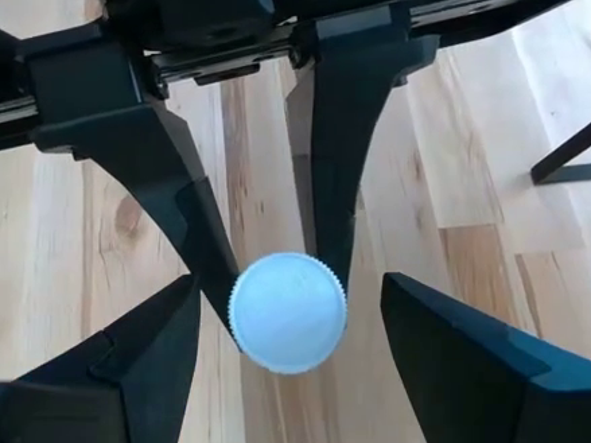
Input: Order the white cap at x=287, y=313 and point x=185, y=424 by distance to the camera: which is closest?
[1] the white cap at x=287, y=313
[2] point x=185, y=424
Output: [1]
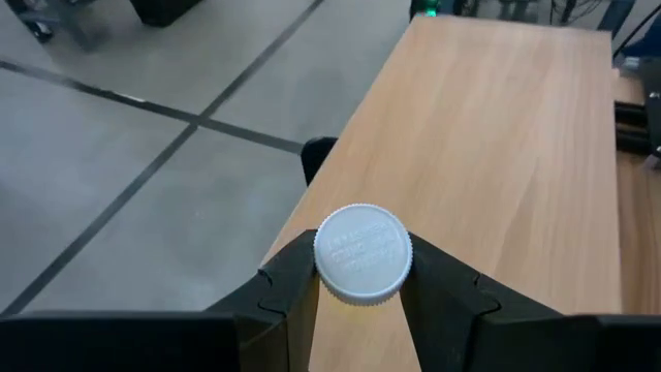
Input: Order point x=518, y=168 and the white-capped medicine bottle at x=363, y=253 by distance to the camera: which is closest?
[1] point x=518, y=168
[2] the white-capped medicine bottle at x=363, y=253
Output: [2]
